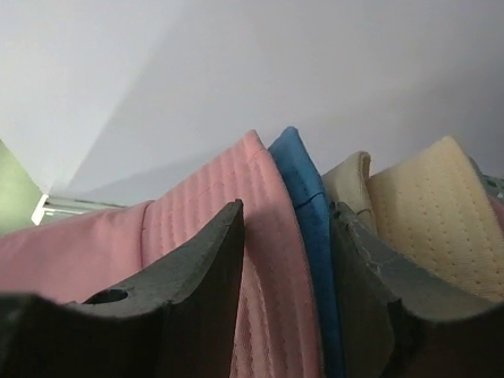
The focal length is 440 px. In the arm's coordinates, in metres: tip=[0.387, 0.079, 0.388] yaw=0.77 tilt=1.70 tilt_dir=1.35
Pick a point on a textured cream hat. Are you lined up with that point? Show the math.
Textured cream hat: at (426, 204)
Spot straight below the gripper: (292, 218)
Gap right in the image ≈ 0.012 m
Gap up in the image ≈ 0.018 m
Image right, in the arm's axes = (cos(yaw), sin(yaw)) = (cos(0.77), sin(0.77)) = (0.718, 0.696)
Image up, in the arm's axes = (-sin(yaw), cos(yaw)) = (-0.696, 0.718)
Move = gap right × image right + gap up × image up = 0.012 × (0.718, 0.696) + 0.018 × (-0.696, 0.718) = (-0.004, 0.021) m
Goal = tip + move = (0.387, 0.079) + (-0.004, 0.021) = (0.383, 0.100) m
Distance to move = √((-0.004)² + 0.021²) = 0.021 m
Lined up (within 0.02 m)? 0.021 ≥ 0.02, so no
